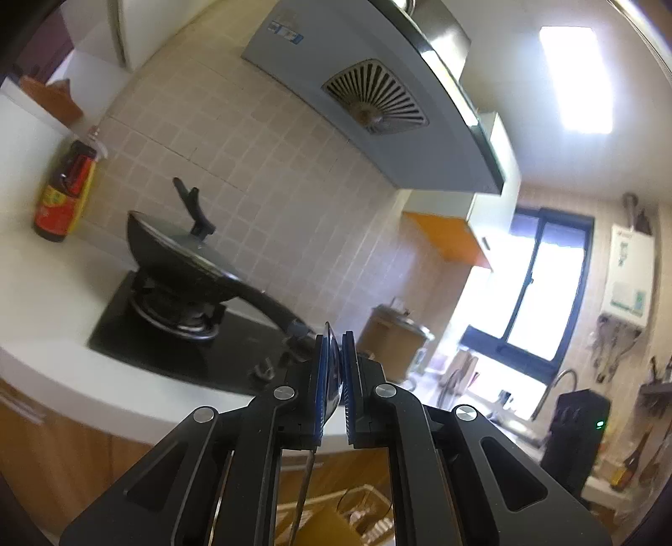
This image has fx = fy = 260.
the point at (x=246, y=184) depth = 75.5 centimetres
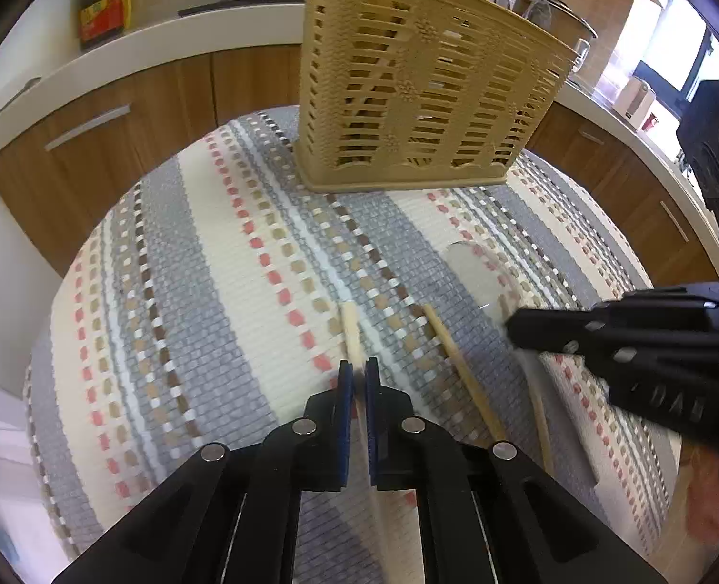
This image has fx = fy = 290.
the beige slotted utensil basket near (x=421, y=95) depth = 13.5 centimetres
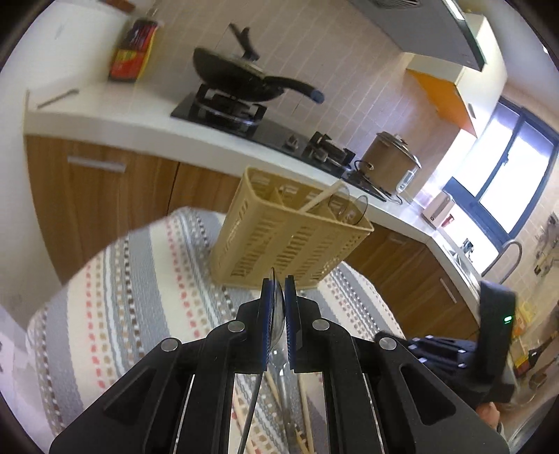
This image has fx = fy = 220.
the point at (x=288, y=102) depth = 84.8 centimetres
